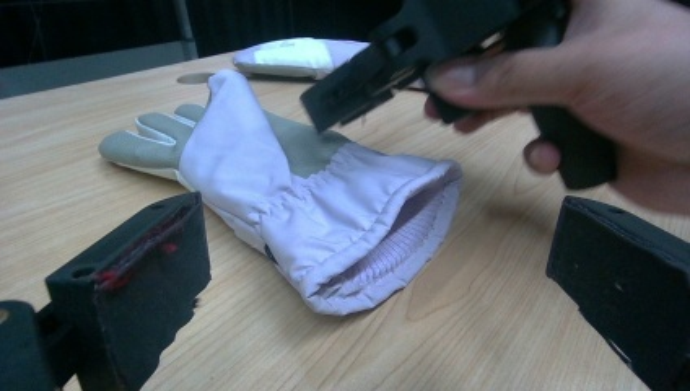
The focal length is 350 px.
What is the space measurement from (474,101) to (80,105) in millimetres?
391

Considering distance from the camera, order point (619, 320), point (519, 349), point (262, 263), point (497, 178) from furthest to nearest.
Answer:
point (497, 178), point (262, 263), point (519, 349), point (619, 320)

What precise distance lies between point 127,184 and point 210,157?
0.084 m

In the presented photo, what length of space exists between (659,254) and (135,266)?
9.4cm

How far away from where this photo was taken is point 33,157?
0.883ft

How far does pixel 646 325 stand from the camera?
0.207 feet

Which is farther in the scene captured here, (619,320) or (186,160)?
(186,160)

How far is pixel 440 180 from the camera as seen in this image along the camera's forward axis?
0.172 metres

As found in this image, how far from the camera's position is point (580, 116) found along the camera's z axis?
141 mm

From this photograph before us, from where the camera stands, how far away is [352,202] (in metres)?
0.163

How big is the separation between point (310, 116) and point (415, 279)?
0.330ft

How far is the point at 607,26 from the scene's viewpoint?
128mm

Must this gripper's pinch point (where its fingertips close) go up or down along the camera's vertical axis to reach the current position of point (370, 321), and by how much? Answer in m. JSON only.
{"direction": "down", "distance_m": 0.047}

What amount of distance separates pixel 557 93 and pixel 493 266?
0.087 metres

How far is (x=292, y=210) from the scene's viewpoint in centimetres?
16.2

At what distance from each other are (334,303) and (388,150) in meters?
0.166

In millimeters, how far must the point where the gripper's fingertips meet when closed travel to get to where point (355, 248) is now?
29

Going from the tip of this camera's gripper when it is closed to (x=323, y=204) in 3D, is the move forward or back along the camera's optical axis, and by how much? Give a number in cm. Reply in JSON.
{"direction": "forward", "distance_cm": 5.3}

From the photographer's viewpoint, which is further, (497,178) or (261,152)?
(497,178)

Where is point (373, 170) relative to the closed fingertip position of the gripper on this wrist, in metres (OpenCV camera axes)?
(0.004, -0.020, 0.062)

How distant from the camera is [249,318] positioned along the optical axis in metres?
0.153

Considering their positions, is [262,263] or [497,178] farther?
[497,178]

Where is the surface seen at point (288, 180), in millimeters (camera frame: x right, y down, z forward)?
(-28, -8, 178)

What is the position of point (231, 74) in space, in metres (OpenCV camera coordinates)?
(-0.079, -0.084, 0.244)

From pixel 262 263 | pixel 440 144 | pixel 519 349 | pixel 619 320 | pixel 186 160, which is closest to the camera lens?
pixel 619 320

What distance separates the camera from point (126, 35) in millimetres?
919

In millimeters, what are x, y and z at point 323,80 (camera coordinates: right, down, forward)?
(-11, -59, 180)
